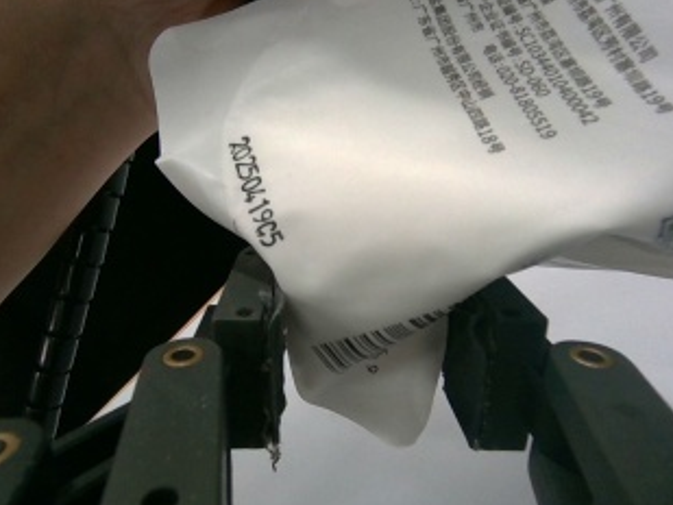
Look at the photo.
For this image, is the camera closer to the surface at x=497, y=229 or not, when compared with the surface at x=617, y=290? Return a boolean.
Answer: True
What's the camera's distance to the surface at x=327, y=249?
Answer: The z-distance from the camera to the surface at x=327, y=249 is 0.074 meters.
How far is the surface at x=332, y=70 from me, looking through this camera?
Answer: The surface at x=332, y=70 sits 0.075 meters from the camera.
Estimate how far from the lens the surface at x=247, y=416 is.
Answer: In camera coordinates, the surface at x=247, y=416 has a depth of 0.077 meters.
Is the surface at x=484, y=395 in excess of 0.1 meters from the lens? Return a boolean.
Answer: False
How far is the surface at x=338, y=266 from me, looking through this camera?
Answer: Measured from the camera, the surface at x=338, y=266 is 0.075 meters away.
